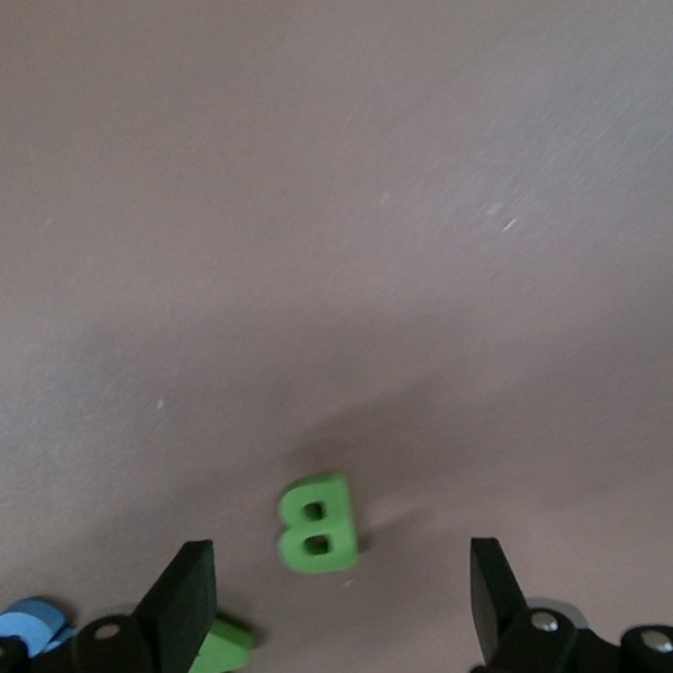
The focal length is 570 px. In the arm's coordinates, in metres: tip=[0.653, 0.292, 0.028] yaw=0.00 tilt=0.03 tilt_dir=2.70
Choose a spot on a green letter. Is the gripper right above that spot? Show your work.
Green letter: at (318, 543)
Where the gripper would land: (346, 525)
Error right in the picture ≈ -0.011 m
Error up in the picture ≈ -0.008 m
Picture right, in the arm's axes = (cos(yaw), sin(yaw)) = (cos(0.00), sin(0.00)) = (1.000, 0.000)
Picture up, in the arm's axes = (-sin(yaw), cos(yaw)) = (0.000, 1.000)
Move = error right × picture right + error up × picture up = -0.011 × (1.000, 0.000) + (-0.008) × (0.000, 1.000) = (-0.011, -0.008) m
Target = tip + move = (0.653, 0.292) + (-0.011, -0.008) = (0.642, 0.284) m
Length of the move = √((-0.011)² + (-0.008)²) = 0.014 m
Lined up (within 0.02 m)? 0.014 < 0.02, so yes
